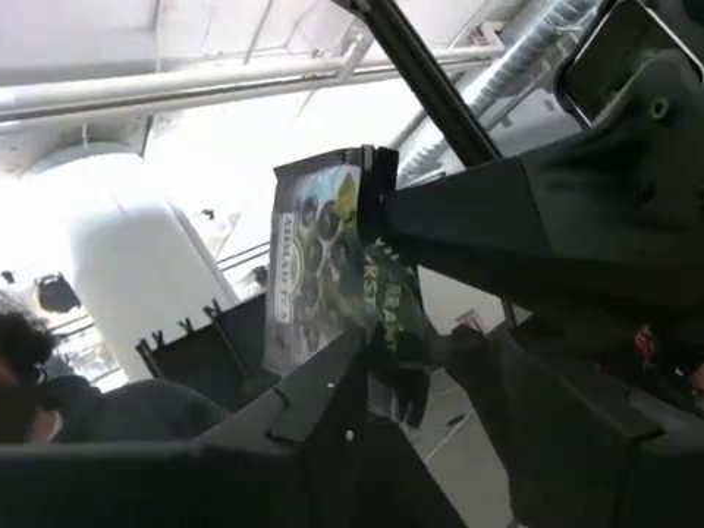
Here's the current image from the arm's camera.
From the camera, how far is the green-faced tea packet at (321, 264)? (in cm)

12

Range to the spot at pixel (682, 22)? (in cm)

13

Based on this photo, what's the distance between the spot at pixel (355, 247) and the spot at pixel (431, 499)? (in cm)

250

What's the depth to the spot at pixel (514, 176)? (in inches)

4

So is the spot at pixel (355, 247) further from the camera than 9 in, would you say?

No.

